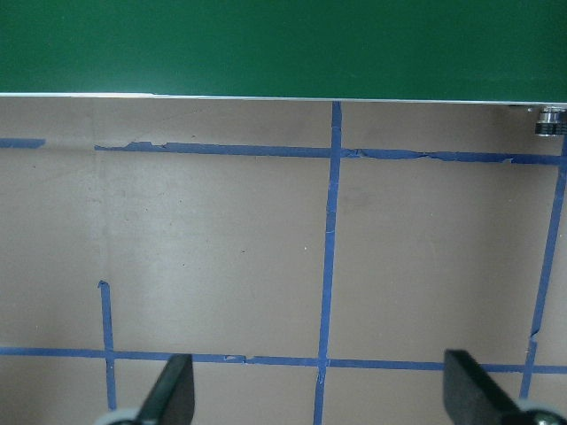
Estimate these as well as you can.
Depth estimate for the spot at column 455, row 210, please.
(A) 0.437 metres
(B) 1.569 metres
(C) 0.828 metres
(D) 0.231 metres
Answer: A
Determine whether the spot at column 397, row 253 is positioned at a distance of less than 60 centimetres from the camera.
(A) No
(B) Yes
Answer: B
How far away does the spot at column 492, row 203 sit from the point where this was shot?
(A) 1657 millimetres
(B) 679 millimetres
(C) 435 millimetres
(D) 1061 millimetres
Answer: C
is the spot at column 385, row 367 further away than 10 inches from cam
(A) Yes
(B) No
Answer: A
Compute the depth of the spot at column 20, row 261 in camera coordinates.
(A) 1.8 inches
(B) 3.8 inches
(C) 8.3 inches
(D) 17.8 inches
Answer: D
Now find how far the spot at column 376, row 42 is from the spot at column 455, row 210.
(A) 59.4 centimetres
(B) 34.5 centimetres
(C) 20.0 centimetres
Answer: C
